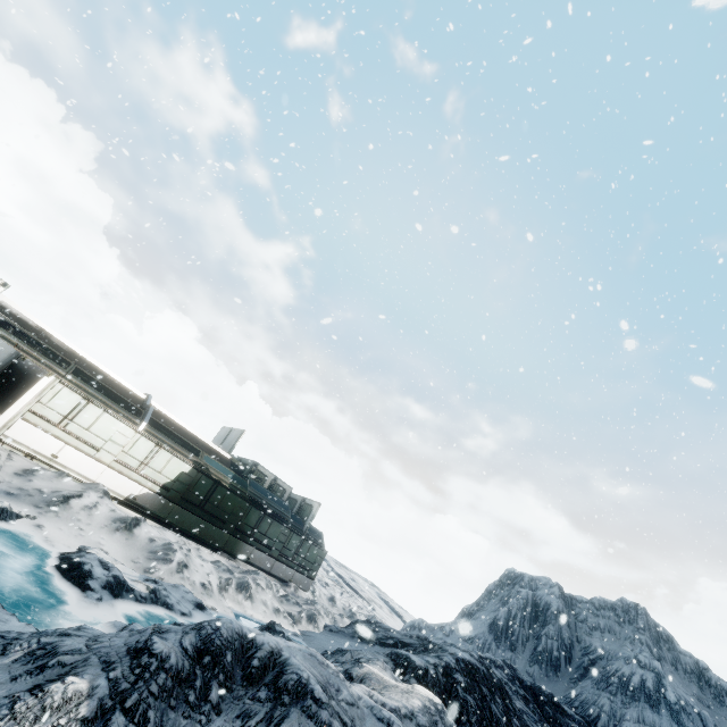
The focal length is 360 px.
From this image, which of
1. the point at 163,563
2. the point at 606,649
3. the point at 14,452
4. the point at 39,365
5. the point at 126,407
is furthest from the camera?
the point at 606,649

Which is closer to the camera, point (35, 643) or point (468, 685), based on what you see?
point (35, 643)

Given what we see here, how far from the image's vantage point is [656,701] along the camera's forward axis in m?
21.5

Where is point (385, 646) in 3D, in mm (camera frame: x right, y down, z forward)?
(1060, 13559, 17391)

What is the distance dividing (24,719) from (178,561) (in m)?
10.9

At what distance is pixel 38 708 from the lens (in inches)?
123

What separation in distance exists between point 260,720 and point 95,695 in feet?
5.40

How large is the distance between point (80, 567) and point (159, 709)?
621cm

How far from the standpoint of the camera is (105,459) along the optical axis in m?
15.6

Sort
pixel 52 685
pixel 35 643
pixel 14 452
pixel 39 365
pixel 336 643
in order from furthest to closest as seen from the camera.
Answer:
pixel 336 643
pixel 39 365
pixel 14 452
pixel 35 643
pixel 52 685

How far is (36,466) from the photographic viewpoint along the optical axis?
1362cm

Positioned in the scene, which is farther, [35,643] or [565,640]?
[565,640]

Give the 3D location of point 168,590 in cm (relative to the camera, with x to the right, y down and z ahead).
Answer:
(-573, 666, 1069)

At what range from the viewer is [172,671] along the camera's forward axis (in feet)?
12.5

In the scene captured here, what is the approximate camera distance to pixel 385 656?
12984 mm

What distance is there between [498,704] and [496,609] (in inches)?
908

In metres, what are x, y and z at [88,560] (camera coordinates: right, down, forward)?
(-6.54, 4.68, 8.62)

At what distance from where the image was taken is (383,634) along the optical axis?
60.7ft

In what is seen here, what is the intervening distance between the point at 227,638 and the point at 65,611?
447cm

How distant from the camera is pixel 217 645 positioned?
4285 mm

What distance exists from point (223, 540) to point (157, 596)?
10.5 meters

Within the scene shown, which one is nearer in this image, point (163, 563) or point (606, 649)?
point (163, 563)

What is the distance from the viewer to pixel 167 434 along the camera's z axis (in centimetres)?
2242
